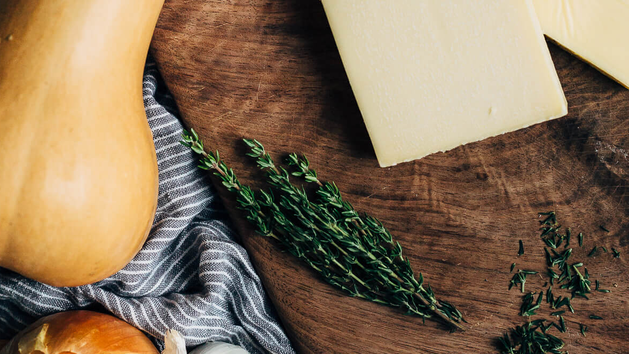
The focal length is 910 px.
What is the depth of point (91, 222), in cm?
36.4
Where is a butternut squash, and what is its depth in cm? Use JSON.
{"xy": [77, 34], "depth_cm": 36.1}
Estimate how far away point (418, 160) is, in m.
0.424
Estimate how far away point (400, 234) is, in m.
0.426
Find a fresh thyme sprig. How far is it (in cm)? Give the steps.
Position in the image: (325, 231)
Edges: (183, 132), (456, 325)
Span in the image = √((456 − 183)² + (325 − 132)²) = 334 px
Actual span ≈ 15.4 cm
Distance from the camera = focal length × actual span ÷ span in the image = 910 × 15.4 ÷ 334 = 42.0 cm
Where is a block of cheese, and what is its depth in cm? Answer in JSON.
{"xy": [436, 28], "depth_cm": 40.1}
